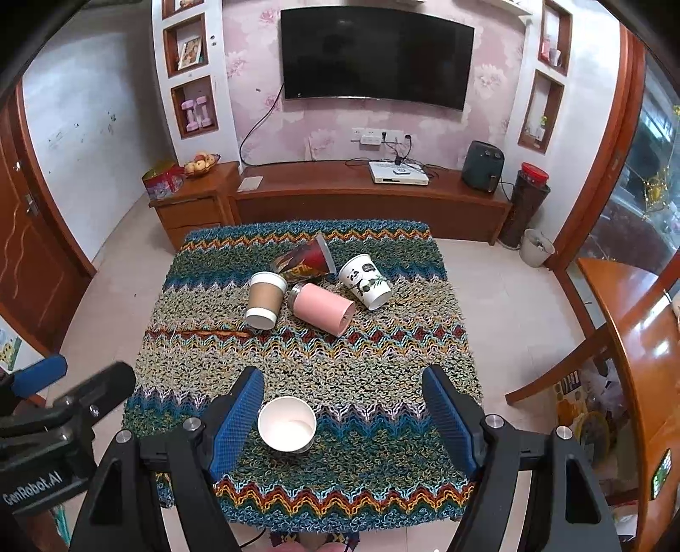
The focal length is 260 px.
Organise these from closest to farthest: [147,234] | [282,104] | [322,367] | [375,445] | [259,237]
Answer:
1. [375,445]
2. [322,367]
3. [259,237]
4. [282,104]
5. [147,234]

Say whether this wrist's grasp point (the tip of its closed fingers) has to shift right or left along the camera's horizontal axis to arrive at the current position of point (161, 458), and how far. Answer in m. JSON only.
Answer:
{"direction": "left", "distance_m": 0.059}

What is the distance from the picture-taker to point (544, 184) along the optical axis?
1.18 meters

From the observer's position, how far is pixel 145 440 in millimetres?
60

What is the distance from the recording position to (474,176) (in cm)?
134.7

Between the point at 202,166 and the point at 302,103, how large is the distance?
2.262ft

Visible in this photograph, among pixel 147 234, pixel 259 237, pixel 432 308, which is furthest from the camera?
pixel 147 234

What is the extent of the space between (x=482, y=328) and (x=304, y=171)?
1356 millimetres

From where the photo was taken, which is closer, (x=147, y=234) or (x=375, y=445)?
(x=375, y=445)

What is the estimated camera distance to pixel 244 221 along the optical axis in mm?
1456

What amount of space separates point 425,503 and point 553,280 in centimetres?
186.8

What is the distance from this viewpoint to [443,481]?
11.78 inches

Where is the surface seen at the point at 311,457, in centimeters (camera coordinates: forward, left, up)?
(32.9, 4.7, -22.8)

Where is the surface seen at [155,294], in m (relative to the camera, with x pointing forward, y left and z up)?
(1.317, 1.165, 0.033)

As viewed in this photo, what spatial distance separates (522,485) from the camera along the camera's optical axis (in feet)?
2.30

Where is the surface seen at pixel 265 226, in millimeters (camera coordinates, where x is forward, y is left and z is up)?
(638, 202, 189)

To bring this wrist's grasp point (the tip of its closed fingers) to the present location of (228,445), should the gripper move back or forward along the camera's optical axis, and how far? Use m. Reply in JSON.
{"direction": "back", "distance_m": 0.057}

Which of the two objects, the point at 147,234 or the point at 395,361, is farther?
the point at 147,234

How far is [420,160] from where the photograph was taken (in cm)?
153.8

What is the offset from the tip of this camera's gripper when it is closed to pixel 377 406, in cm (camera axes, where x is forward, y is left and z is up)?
(24.9, -5.1, -12.8)

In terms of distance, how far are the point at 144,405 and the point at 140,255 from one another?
1752 millimetres

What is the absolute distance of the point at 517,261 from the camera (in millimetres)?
1536

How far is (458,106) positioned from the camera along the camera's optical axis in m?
1.15

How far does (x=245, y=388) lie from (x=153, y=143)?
324.6 centimetres

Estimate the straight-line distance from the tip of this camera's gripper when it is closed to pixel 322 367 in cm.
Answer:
29.8

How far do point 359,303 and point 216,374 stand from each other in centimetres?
29.1

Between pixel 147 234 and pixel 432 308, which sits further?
pixel 147 234
